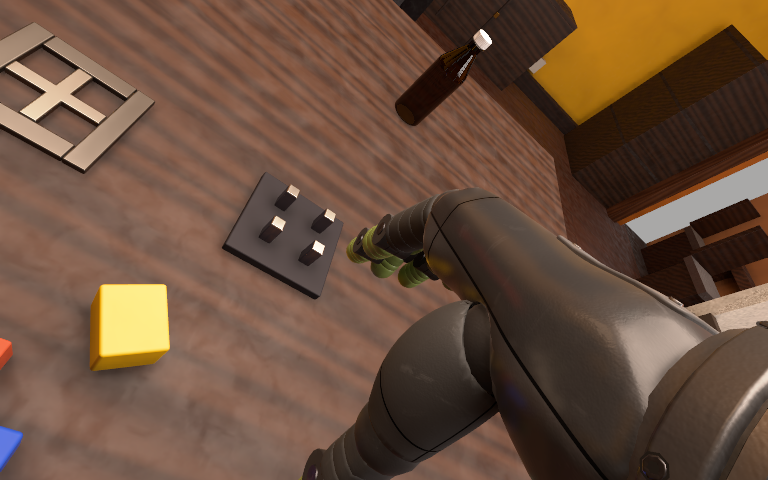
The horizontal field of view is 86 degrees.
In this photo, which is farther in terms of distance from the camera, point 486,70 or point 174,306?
point 486,70

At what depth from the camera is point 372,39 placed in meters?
0.938

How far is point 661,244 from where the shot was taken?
13.370 ft

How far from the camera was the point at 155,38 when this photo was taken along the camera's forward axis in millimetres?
545

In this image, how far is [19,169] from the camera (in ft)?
1.241

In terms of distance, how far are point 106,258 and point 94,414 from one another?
0.140m

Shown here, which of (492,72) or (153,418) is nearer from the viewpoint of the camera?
(153,418)

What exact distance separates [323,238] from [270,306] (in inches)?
4.84

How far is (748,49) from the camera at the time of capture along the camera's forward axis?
10.058 ft

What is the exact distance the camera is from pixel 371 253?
0.198 meters

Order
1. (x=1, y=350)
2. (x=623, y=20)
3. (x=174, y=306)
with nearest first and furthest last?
(x=1, y=350)
(x=174, y=306)
(x=623, y=20)

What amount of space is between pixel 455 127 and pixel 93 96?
0.755 metres

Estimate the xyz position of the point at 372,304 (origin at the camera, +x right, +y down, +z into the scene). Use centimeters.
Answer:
(-1.6, 9.1, 58.0)

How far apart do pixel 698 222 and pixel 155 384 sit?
4.740 metres

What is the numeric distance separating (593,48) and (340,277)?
4.155 m

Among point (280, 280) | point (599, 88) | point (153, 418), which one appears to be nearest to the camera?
point (153, 418)

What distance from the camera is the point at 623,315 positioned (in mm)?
74

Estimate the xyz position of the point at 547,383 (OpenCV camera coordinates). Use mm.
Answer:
(30, 26, 74)

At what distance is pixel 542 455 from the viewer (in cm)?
7.5

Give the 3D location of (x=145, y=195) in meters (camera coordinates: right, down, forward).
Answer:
(-0.256, -0.048, 0.442)

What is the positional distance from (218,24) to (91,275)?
44.7 centimetres

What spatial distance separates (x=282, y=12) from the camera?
758 mm

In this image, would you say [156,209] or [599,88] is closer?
[156,209]
